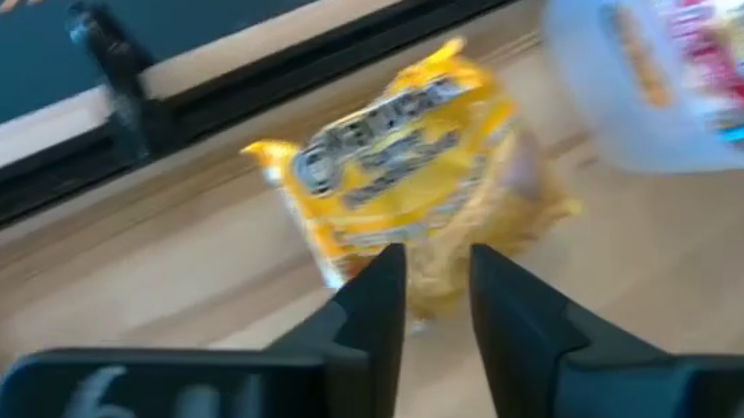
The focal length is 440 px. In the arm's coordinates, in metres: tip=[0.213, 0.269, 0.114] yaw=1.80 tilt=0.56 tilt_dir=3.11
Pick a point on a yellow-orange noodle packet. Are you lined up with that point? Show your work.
Yellow-orange noodle packet: at (414, 178)
Spot straight below the gripper: (387, 269)
Gap right in the picture ≈ 0.007 m
Gap up in the picture ≈ 0.040 m
Picture right, in the arm's axes = (cos(yaw), sin(yaw)) = (cos(1.80), sin(1.80)) = (-0.227, 0.974)
Picture up, in the arm's axes = (-sin(yaw), cos(yaw)) = (-0.974, -0.227)
Move = gap right · picture right + gap up · picture up = 0.007 · (-0.227, 0.974) + 0.040 · (-0.974, -0.227) = (-0.041, -0.002) m
New position = tip + move = (0.213, 0.269) + (-0.041, -0.002) = (0.172, 0.267) m
Length of the move = √((-0.041)² + (-0.002)²) = 0.041 m
Lined up (within 0.02 m)? 0.041 ≥ 0.02, so no
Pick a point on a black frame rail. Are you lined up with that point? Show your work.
Black frame rail: at (241, 73)
Spot straight below the gripper: (387, 269)
Gap right in the picture ≈ -0.074 m
Gap up in the picture ≈ 0.093 m
Picture right, in the arm's axes = (cos(yaw), sin(yaw)) = (cos(1.80), sin(1.80)) = (-0.227, 0.974)
Picture up, in the arm's axes = (-sin(yaw), cos(yaw)) = (-0.974, -0.227)
Move = gap right · picture right + gap up · picture up = -0.074 · (-0.227, 0.974) + 0.093 · (-0.974, -0.227) = (-0.074, -0.093) m
New position = tip + move = (0.213, 0.269) + (-0.074, -0.093) = (0.139, 0.176) m
Length of the move = √((-0.074)² + (-0.093)²) = 0.119 m
Lined up (within 0.02 m)? 0.119 ≥ 0.02, so no
